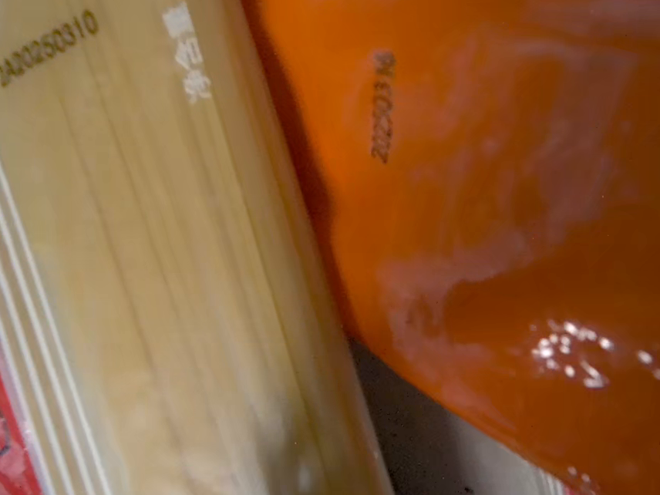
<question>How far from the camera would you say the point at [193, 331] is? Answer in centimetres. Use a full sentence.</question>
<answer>From the viewpoint of this photo, the point at [193, 331] is 9.6 cm away.</answer>
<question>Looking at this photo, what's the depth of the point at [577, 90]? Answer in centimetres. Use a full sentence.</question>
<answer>The distance between the lens and the point at [577, 90] is 6.1 cm.</answer>
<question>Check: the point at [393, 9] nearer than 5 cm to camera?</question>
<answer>No.</answer>
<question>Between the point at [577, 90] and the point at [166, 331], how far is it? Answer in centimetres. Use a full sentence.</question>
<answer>A straight line from the point at [166, 331] to the point at [577, 90] would be 7.7 cm long.</answer>
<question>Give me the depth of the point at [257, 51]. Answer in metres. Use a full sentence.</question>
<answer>From where the picture was taken, the point at [257, 51] is about 0.096 m away.</answer>
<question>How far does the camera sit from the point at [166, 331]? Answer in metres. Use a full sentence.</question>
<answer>From the lens, the point at [166, 331] is about 0.099 m away.</answer>
